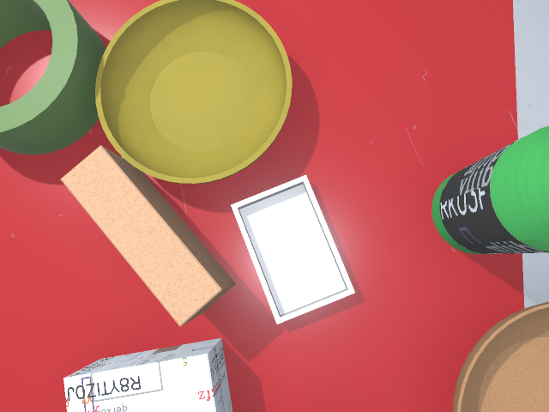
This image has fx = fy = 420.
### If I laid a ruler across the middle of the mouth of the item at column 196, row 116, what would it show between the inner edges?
11 centimeters.

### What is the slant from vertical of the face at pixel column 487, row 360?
57 deg.

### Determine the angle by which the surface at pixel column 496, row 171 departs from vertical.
0 deg.

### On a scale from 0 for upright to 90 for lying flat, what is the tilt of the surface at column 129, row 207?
90 deg.

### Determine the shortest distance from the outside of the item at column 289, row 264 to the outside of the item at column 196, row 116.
2 centimeters.

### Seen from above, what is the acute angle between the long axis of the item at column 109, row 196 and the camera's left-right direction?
49 deg.

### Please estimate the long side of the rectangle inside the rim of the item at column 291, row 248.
7 centimeters.

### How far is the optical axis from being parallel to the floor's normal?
8 deg.

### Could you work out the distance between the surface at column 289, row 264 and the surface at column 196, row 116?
12 centimeters.

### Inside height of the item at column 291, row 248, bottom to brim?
1 centimeter.

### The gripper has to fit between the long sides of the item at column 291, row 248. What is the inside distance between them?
4 centimeters.

